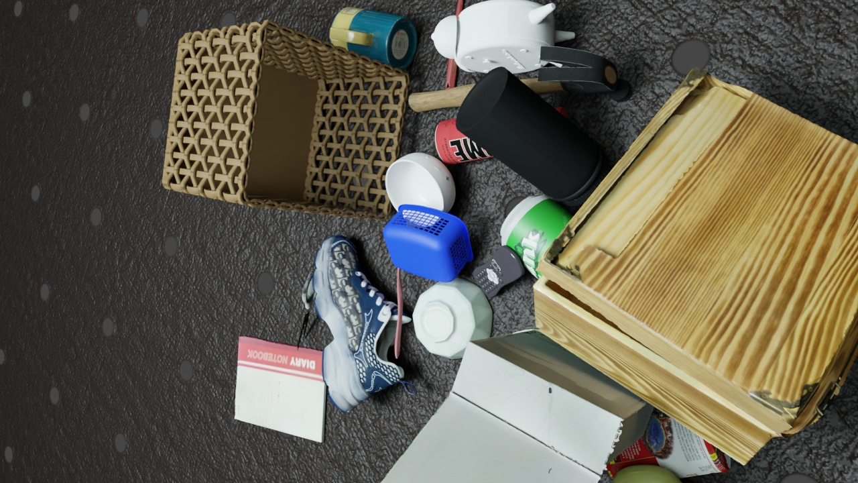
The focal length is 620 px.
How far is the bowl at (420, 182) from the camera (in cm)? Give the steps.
Edges: (384, 183), (454, 183)
Actual size parallel to the image plane ≈ 10.0 cm
Apparent size = 454 - 384 = 70 px
Depth = focal length × actual size / apparent size = 620 × 10.0 / 70 = 88.6 cm
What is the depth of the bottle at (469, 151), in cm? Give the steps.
Edges: (435, 130), (566, 115)
Actual size parallel to the image plane ≈ 17.7 cm
Apparent size = √((566 - 435)² + (130 - 115)²) = 132 px
Depth = focal length × actual size / apparent size = 620 × 17.7 / 132 = 83.1 cm
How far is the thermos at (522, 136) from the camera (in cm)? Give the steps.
Edges: (469, 91), (595, 188)
Actual size parallel to the image plane ≈ 18.9 cm
Apparent size = √((595 - 469)² + (188 - 91)²) = 159 px
Depth = focal length × actual size / apparent size = 620 × 18.9 / 159 = 73.7 cm
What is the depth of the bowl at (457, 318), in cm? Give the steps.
Edges: (412, 318), (492, 318)
Actual size parallel to the image plane ≈ 11.2 cm
Apparent size = 492 - 412 = 80 px
Depth = focal length × actual size / apparent size = 620 × 11.2 / 80 = 86.8 cm
